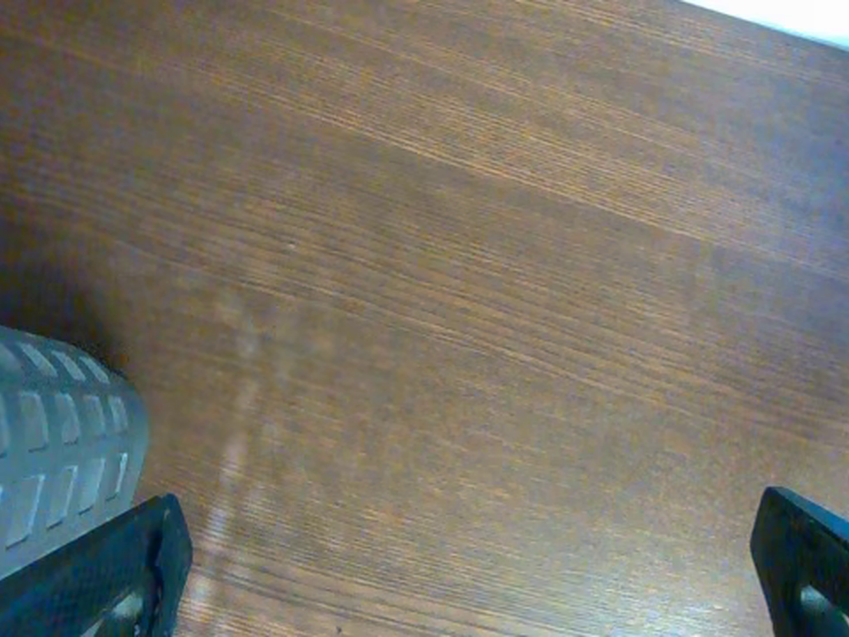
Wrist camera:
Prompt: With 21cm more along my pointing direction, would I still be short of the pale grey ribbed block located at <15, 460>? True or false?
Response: false

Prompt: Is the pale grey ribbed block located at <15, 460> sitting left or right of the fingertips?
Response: left

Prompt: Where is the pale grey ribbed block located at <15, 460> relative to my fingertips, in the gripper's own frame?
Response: left: 15.9cm; down: 5.9cm; forward: 8.5cm

